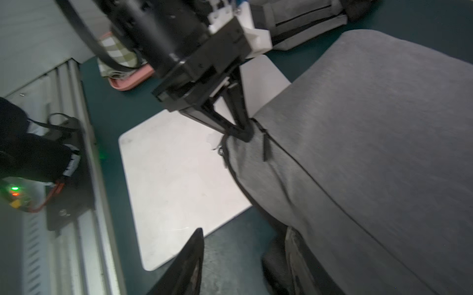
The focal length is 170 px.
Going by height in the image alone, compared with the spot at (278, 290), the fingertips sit higher.
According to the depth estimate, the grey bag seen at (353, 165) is 193 millimeters from the camera.
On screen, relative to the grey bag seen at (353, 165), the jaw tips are lower.
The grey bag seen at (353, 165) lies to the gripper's right.
